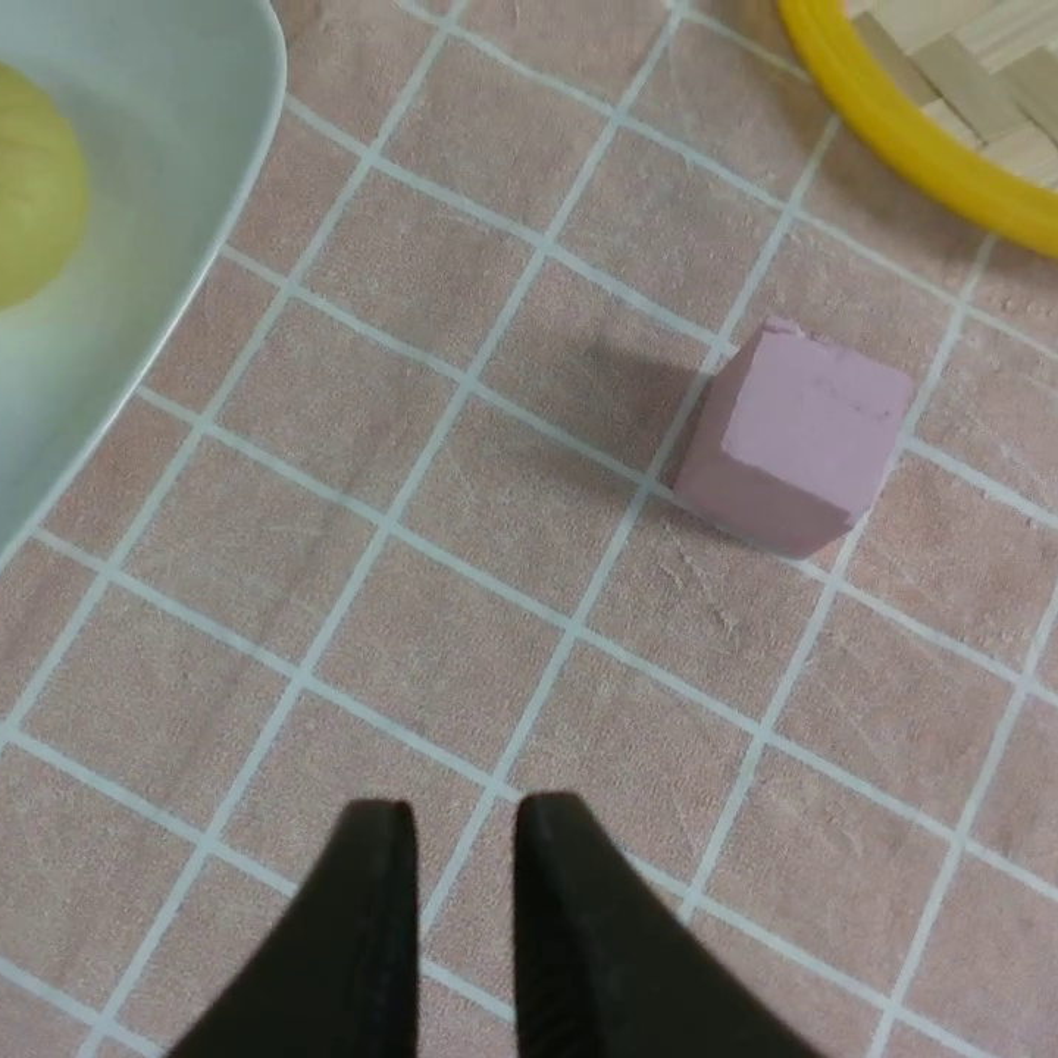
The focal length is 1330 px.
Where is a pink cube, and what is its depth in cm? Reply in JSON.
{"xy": [805, 409], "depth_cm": 28.7}
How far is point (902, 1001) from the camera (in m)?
0.29
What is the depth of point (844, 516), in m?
0.28
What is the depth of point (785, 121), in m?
0.35
